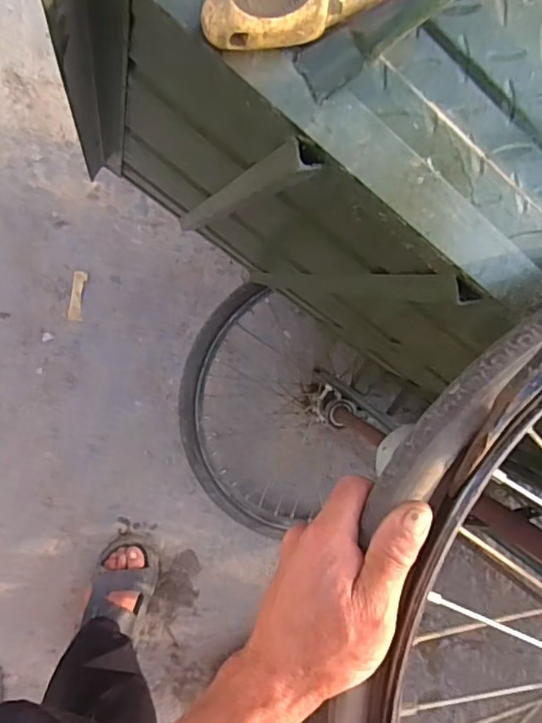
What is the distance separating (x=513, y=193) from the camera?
0.386 m

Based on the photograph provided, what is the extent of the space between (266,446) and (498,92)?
991 millimetres

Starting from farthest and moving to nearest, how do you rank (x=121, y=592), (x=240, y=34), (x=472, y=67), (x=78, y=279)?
(x=78, y=279) > (x=121, y=592) > (x=472, y=67) > (x=240, y=34)

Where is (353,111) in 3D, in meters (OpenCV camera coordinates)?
(0.050, -0.151, 0.347)

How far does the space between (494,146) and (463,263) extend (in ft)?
0.263

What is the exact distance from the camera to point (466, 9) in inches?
14.07

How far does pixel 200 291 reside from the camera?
1.301 meters

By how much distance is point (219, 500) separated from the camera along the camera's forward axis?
114.5 cm

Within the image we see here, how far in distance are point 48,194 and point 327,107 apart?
109.0 centimetres

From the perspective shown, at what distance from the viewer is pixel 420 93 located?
1.174ft

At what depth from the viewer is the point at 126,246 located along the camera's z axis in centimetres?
127.6

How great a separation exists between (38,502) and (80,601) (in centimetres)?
22.5

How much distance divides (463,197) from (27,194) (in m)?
1.147

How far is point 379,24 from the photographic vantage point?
0.317m

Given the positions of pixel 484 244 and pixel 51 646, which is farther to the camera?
pixel 51 646

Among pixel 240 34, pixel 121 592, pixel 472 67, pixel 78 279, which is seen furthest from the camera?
pixel 78 279

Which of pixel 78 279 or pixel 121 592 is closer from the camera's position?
pixel 121 592

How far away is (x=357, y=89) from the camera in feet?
1.147

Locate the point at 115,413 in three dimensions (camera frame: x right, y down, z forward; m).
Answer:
(-0.331, 0.110, 1.239)

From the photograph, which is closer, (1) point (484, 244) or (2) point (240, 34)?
(2) point (240, 34)

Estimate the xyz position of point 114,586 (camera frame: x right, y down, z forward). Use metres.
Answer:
(-0.304, 0.439, 1.137)

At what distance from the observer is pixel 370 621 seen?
303mm

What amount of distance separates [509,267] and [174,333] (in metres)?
0.969
